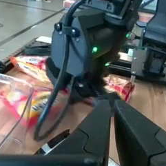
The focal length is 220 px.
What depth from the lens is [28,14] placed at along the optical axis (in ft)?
14.249

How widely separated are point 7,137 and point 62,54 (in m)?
0.181

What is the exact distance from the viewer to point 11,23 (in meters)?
3.763

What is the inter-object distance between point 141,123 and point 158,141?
13mm

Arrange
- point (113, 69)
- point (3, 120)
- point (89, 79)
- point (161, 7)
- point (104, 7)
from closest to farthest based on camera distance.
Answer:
point (104, 7), point (89, 79), point (3, 120), point (161, 7), point (113, 69)

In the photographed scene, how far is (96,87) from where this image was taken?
15.14 inches

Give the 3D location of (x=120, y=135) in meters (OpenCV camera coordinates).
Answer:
(0.015, 0.021, 0.089)

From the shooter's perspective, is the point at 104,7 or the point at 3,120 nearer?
the point at 104,7

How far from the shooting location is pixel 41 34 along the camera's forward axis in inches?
135.57

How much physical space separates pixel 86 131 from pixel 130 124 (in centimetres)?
1.7

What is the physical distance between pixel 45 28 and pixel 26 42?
2.429 ft

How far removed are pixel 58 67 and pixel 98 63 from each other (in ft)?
0.214

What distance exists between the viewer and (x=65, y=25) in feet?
0.874

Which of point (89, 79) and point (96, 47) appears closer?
point (96, 47)

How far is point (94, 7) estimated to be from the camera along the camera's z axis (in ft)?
0.968

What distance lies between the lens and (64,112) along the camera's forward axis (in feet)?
1.477

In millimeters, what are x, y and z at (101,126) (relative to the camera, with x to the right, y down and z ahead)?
(6, 15, 76)

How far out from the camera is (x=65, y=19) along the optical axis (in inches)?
10.43

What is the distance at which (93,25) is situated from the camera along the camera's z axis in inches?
10.79

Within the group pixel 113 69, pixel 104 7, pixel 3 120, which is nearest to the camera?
pixel 104 7

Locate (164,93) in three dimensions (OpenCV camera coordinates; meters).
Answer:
(0.211, 0.026, 0.567)

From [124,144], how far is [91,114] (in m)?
0.017

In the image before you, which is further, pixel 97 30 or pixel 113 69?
pixel 113 69
